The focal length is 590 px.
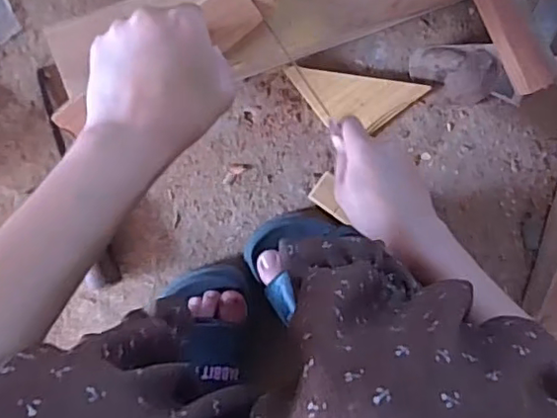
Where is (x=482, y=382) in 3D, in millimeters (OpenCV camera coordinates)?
(65, 54, 187)

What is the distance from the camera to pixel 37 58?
2.068 ft

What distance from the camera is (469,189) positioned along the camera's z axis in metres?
0.63

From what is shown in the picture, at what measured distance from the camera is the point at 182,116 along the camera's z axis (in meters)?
0.35

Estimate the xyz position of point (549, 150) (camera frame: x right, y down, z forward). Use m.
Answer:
(0.306, -0.065, 0.619)

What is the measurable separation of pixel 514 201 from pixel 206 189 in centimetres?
33.5

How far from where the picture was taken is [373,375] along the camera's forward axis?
0.19m

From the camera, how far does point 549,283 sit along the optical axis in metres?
0.61

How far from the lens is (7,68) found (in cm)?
63.0

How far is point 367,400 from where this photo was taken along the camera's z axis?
181mm

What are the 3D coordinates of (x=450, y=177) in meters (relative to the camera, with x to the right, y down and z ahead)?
(0.192, -0.036, 0.629)

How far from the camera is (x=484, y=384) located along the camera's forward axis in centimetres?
18.6

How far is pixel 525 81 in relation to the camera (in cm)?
51.4
